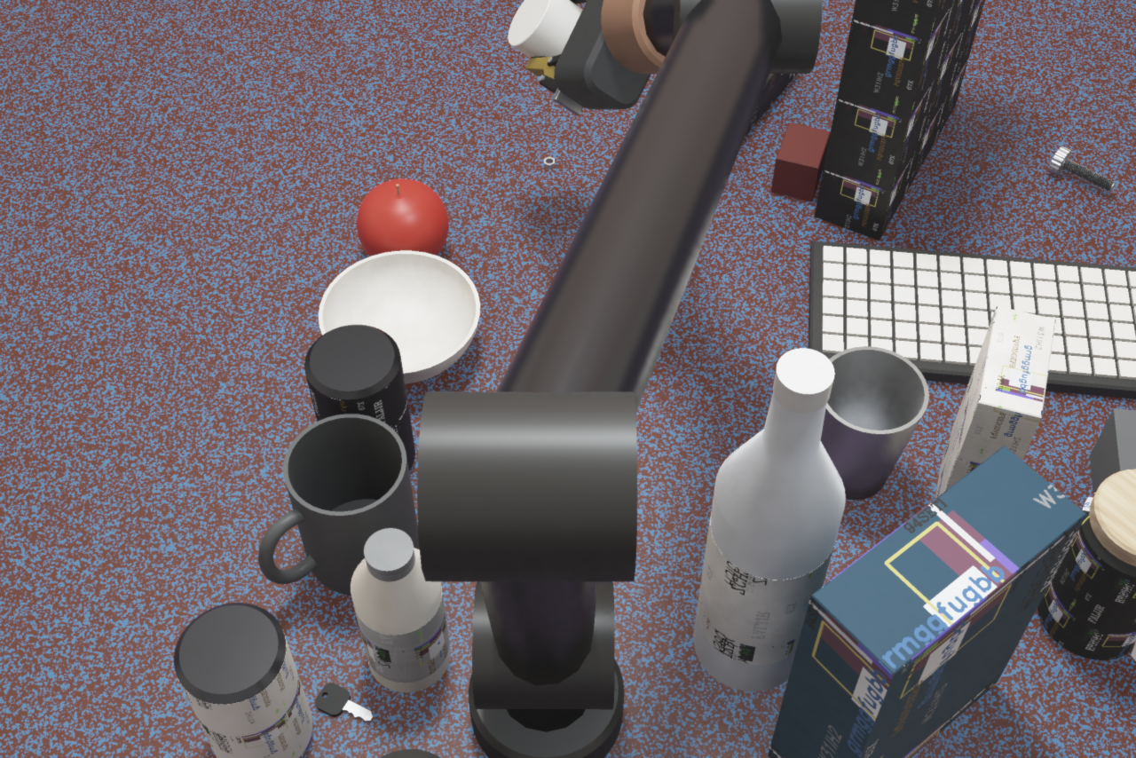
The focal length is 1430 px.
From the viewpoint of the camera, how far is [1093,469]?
41.66 inches

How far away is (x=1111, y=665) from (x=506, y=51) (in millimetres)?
770

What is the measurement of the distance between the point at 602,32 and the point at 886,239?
36.7 cm

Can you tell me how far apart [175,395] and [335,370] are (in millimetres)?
204

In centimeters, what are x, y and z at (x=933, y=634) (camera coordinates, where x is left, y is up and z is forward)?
(-19.1, -13.3, 74.6)

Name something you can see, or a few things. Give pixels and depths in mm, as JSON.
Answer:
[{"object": "block", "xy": [800, 161], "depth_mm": 1208}, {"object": "cylinder", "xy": [543, 27], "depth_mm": 1063}]

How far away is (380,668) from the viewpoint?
3.081 ft

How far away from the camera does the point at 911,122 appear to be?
43.79 inches

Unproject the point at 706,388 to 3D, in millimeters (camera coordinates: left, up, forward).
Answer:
(-108, -7, 1114)

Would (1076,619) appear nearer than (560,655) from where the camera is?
No

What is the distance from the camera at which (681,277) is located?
0.666m

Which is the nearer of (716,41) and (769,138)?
(716,41)

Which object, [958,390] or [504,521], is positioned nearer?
[504,521]

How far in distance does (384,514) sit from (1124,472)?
1.555 ft

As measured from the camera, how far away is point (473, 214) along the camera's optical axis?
122.9cm

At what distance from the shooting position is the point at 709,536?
867 millimetres

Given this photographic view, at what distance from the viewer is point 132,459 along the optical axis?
1074 mm

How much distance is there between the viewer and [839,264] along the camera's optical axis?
1.174m
